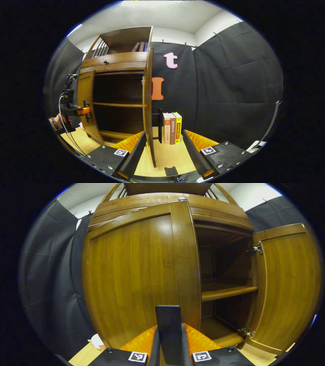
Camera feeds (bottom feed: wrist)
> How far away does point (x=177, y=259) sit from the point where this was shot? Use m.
About 0.136m.
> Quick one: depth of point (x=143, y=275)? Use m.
About 0.156m.
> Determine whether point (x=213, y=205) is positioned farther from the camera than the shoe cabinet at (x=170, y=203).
Yes.
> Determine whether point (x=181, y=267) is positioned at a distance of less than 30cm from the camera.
Yes.
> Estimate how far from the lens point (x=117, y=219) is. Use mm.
About 166mm.
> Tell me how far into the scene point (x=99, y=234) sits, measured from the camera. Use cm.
About 17.1cm.
